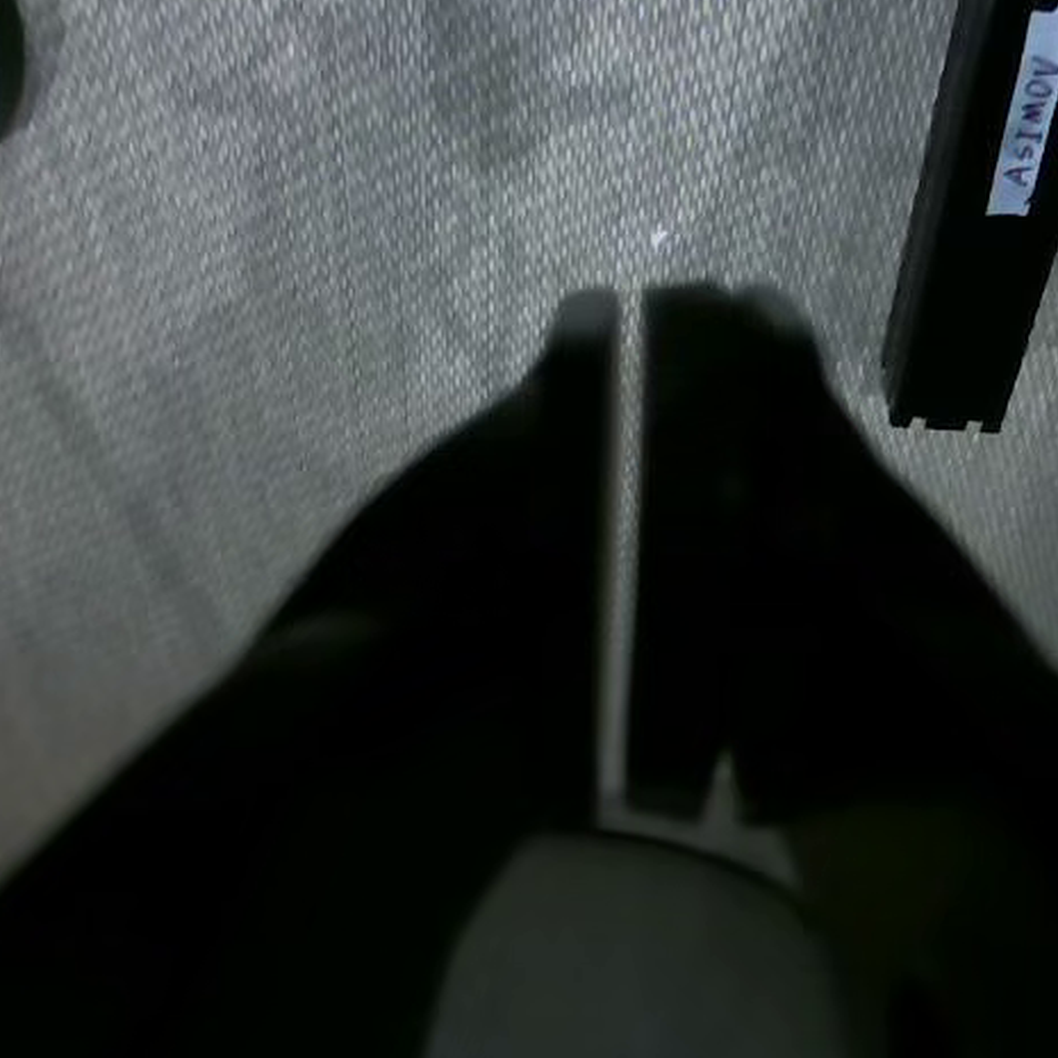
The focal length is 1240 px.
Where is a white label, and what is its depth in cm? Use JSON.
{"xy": [1034, 110], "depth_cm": 57.3}
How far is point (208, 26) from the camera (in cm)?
61.6
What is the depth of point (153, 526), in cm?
83.1
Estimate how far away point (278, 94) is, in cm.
63.7
